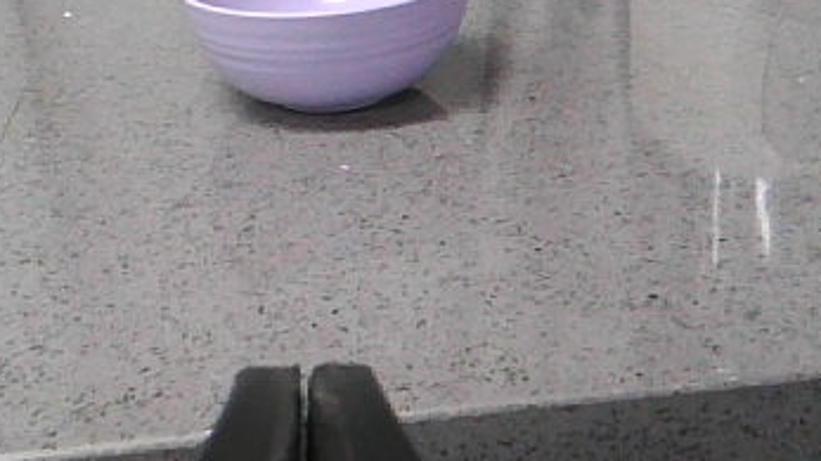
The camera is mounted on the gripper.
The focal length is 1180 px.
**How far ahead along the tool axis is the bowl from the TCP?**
14.0 inches

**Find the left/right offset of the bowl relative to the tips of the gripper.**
right 0.4 inches

